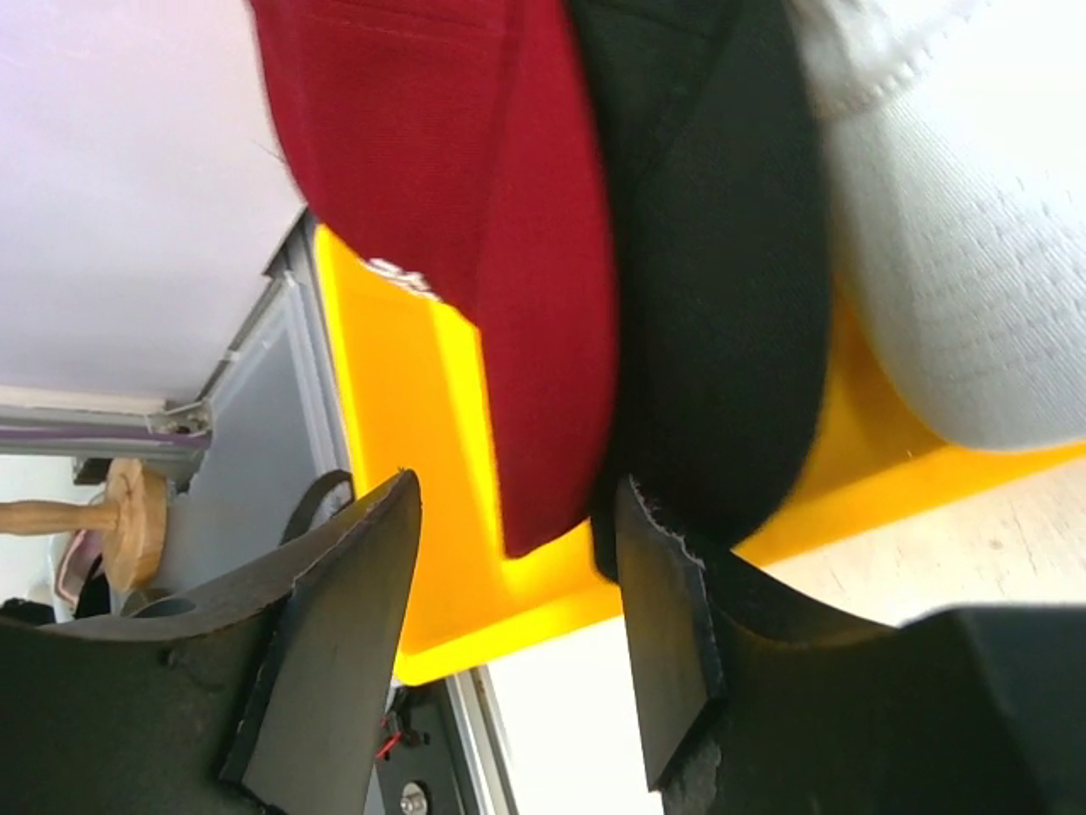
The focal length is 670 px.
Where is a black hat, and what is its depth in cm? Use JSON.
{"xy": [696, 80], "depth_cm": 12.0}
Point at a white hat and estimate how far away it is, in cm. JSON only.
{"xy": [952, 101], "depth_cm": 11.7}
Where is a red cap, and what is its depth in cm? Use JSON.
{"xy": [435, 128], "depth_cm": 15.6}
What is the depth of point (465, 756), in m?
0.326
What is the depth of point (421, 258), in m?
0.184
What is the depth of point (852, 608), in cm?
21.5
